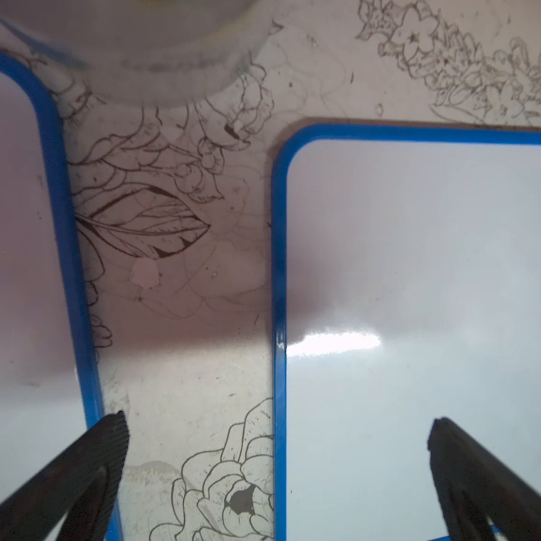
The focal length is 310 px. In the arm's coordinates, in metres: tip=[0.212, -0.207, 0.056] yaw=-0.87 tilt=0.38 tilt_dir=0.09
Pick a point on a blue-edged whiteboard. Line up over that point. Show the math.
Blue-edged whiteboard: at (504, 280)
Going straight down, the gripper lands at: (255, 360)
Error right in the image ~ 0.130 m
Error up in the image ~ 0.028 m
Image right, in the arm's axes = (cos(yaw), sin(yaw)) = (cos(-0.87), sin(-0.87)) = (0.645, -0.764)
Image up, in the arm's axes = (-sin(yaw), cos(yaw)) = (0.764, 0.645)
Move = error right * image right + error up * image up = 0.130 * (0.645, -0.764) + 0.028 * (0.764, 0.645) = (0.105, -0.081) m
Goal = tip + move = (0.212, -0.207) + (0.105, -0.081) = (0.317, -0.288) m
Distance to move = sqrt(0.105**2 + (-0.081)**2) = 0.133 m
Lined up to begin with (within 0.02 m)? 0.133 >= 0.02, so no
